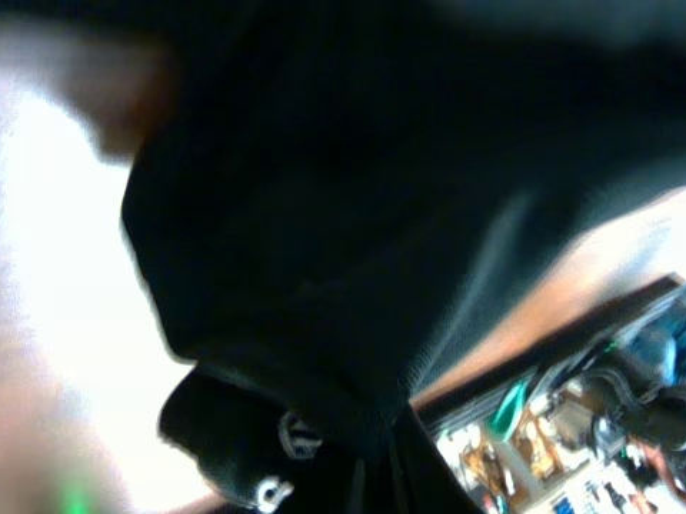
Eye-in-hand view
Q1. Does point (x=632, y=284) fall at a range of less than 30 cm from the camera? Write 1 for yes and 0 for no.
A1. 0

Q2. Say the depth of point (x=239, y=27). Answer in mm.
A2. 132 mm

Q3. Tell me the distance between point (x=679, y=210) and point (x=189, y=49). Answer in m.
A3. 0.486 m

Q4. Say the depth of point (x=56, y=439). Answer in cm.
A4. 20.5 cm

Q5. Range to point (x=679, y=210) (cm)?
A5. 43.5 cm

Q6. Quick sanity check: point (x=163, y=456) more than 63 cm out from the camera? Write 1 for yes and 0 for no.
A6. 0

